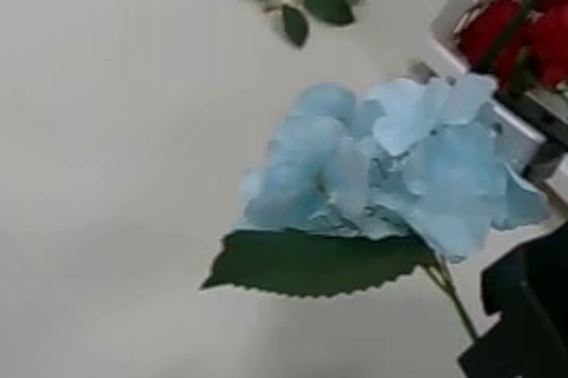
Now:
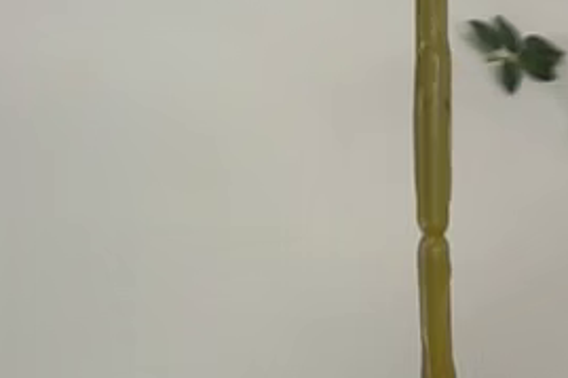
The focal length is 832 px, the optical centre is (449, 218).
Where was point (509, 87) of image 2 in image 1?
[296, 38]
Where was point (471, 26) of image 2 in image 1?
out of view
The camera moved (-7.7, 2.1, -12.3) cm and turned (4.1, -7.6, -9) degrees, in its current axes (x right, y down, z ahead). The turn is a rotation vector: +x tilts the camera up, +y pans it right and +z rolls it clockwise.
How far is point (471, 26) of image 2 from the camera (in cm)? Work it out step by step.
In image 1: out of view, so can't triangulate
Depth ≈ 85.8 cm
